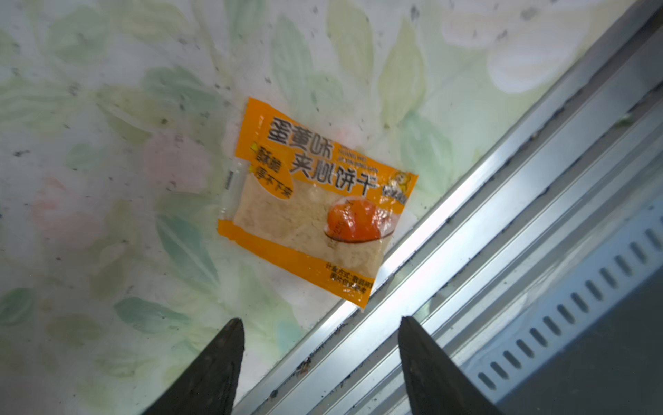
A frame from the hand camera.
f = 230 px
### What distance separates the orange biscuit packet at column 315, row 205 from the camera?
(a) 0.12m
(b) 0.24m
(a)

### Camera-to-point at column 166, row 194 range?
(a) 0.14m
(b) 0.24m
(a)

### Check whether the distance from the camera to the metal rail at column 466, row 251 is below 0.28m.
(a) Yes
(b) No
(a)

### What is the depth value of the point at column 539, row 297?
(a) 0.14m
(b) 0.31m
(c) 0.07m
(a)

